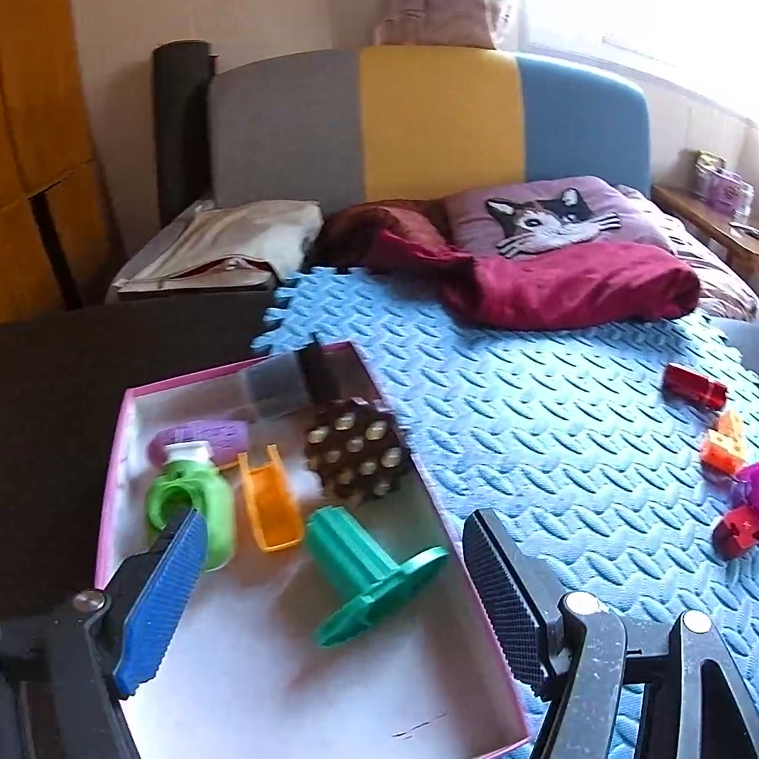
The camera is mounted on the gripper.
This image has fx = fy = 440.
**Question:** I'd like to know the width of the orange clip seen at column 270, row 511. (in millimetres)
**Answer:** 29 mm

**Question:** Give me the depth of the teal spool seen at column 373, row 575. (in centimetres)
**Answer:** 18.7 cm

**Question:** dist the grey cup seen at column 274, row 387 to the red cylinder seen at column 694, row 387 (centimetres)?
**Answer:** 37.0 cm

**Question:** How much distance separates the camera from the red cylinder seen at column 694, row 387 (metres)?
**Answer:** 0.294 m

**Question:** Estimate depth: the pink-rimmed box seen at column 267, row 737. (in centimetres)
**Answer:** 15.8 cm

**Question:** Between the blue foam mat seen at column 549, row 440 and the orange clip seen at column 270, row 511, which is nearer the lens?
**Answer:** the orange clip

